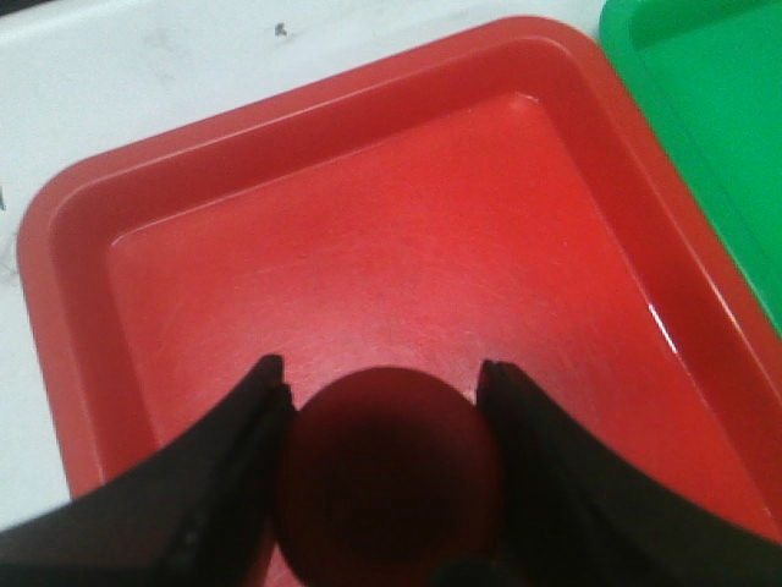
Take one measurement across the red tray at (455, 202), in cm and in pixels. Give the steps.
Actual span: about 28.5 cm
Edges: (20, 238), (744, 283)
Span in pixels = sqrt((744 - 20)^2 + (283 - 238)^2) = 725 px
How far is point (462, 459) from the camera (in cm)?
9.7
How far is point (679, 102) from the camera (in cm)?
29.6
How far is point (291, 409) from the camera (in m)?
0.114
